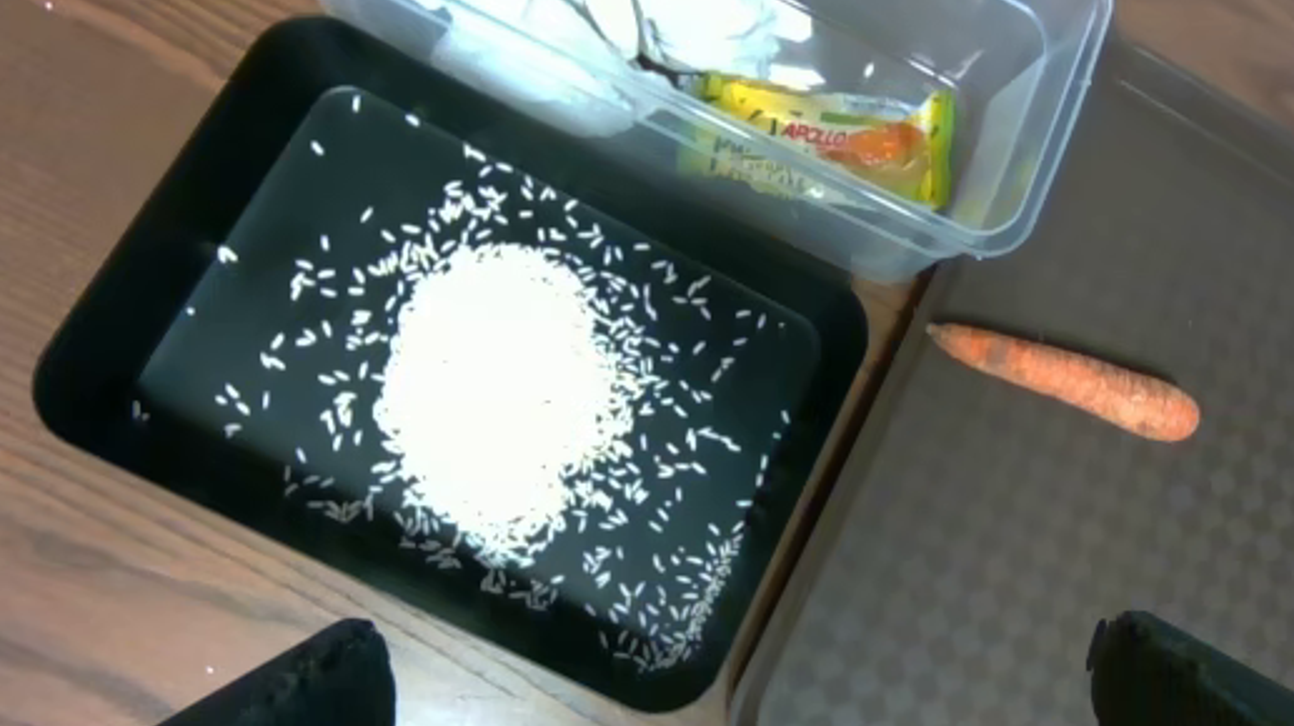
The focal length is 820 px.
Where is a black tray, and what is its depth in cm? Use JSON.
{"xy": [1222, 266], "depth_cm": 41.6}
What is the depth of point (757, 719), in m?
0.345
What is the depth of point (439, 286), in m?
0.348
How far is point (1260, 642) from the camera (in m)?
0.387
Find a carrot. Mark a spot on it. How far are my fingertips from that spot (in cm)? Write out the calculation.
Where the fingertips would meet: pixel (728, 659), depth: about 9.5 cm
Carrot: pixel (1117, 394), depth: about 38.1 cm
Ahead = object depth - fingertip depth = 38.1 - 9.5 = 28.6 cm
Right of the fingertips: about 18.0 cm
Down from the fingertips: about -2.3 cm
Total distance = sqrt(ahead^2 + right^2 + down^2) = sqrt(28.6^2 + 18.0^2 + (-2.3)^2) = 33.9 cm
